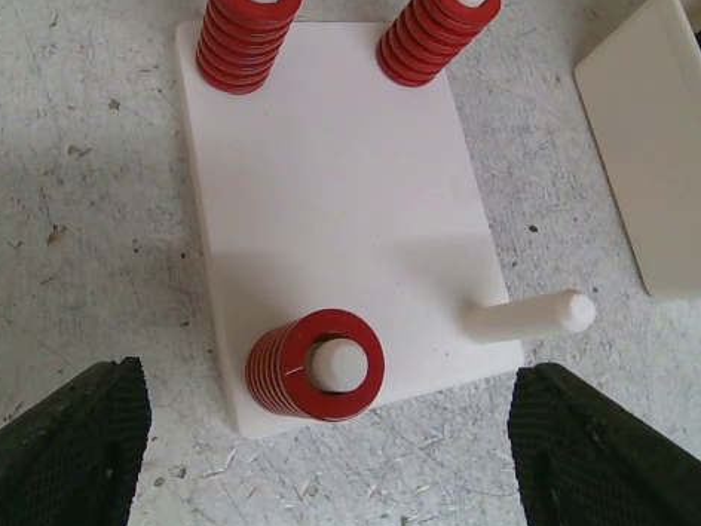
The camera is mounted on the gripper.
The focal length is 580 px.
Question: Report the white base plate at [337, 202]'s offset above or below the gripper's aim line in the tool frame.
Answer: 3.1 cm down.

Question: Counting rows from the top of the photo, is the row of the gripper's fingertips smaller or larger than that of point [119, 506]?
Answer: Smaller.

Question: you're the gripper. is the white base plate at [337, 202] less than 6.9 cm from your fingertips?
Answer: No.

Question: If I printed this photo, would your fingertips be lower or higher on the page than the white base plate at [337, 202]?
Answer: Lower.

